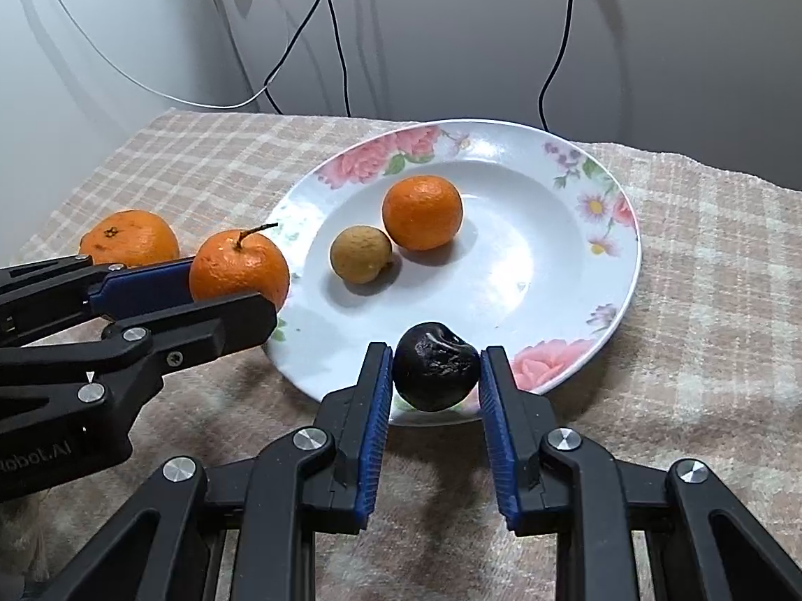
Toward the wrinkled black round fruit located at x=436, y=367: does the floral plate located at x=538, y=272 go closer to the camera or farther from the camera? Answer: closer
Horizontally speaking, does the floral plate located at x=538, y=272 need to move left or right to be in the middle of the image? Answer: left
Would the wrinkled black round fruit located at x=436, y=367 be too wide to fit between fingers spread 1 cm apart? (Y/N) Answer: Y
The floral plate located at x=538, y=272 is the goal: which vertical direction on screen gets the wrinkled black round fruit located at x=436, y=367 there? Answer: up
